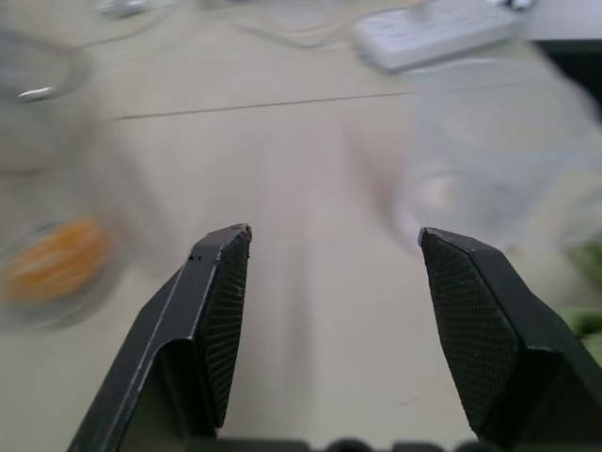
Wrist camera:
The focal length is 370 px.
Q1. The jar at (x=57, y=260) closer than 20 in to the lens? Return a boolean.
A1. true

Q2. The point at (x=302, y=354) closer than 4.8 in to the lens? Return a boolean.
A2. false

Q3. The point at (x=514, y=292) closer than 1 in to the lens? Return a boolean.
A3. false

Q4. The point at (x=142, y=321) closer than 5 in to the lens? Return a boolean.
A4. true

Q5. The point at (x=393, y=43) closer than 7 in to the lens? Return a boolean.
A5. false

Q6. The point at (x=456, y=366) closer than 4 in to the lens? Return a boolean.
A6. true

